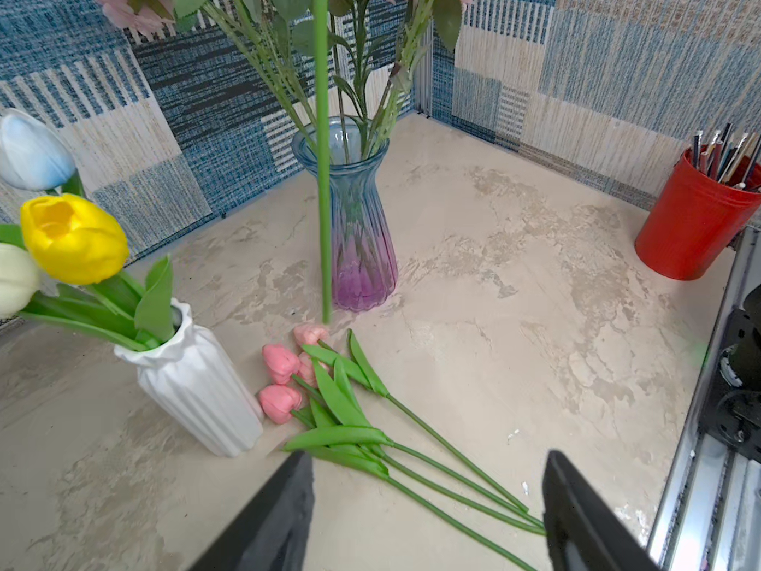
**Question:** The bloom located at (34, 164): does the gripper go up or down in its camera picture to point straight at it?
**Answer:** I'd say up.

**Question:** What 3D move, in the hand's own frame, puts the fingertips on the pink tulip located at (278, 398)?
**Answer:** You'd move 161 mm left, 208 mm down and 224 mm forward.

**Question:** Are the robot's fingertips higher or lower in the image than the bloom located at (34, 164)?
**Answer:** In the image, the robot's fingertips appear lower than the bloom located at (34, 164).

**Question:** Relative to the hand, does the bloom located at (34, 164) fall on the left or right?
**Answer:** It's left for the bloom located at (34, 164).

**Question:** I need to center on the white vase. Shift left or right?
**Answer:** Hmm, left.

